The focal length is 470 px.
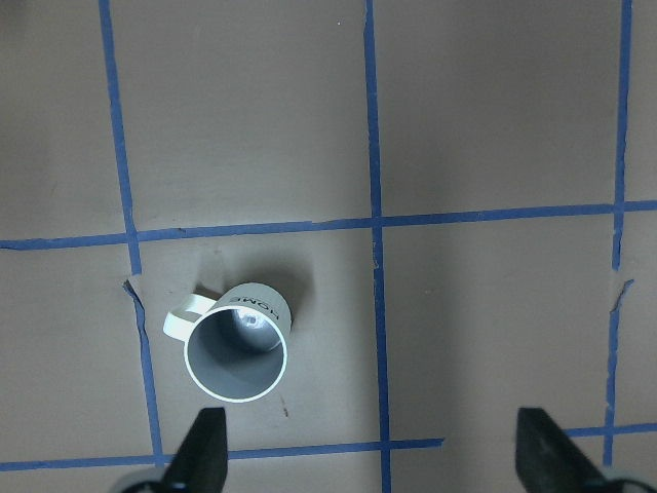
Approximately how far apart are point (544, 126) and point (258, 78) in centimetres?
27.6

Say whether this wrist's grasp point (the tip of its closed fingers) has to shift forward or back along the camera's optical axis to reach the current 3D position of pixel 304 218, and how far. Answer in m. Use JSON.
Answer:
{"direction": "forward", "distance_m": 0.305}

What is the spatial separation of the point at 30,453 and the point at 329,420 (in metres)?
0.319

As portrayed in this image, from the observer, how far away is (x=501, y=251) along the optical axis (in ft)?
1.554

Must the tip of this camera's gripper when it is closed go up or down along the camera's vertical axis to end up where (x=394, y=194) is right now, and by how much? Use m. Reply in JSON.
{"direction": "up", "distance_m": 0.108}

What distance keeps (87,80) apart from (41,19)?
66 millimetres

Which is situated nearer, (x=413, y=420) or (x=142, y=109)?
(x=142, y=109)

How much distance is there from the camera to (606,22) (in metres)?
0.440

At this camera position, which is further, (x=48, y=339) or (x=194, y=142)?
(x=48, y=339)

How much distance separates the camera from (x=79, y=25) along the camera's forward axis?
43.3 cm

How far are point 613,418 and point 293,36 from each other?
1.673 feet

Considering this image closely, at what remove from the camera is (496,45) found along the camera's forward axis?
1.450 ft

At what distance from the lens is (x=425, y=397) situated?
49.8 cm

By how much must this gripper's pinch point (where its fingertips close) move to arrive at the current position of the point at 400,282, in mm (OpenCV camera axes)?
(56, -21, 317)

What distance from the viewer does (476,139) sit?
0.456 m

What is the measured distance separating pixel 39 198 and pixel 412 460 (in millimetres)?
463

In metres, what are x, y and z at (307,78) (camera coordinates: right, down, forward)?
(-0.024, -0.156, 0.444)

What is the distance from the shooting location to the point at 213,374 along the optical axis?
0.420m

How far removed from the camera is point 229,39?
1.435 feet

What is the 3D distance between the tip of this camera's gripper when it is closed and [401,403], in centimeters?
35.9

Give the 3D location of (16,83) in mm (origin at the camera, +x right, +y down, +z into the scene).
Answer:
(-295, -151, 441)

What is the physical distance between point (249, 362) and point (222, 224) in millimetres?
138

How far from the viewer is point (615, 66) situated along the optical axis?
44.7 cm

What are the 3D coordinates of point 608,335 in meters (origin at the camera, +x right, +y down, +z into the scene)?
(0.285, 0.093, 0.490)

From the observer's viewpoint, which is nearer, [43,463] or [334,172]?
[334,172]
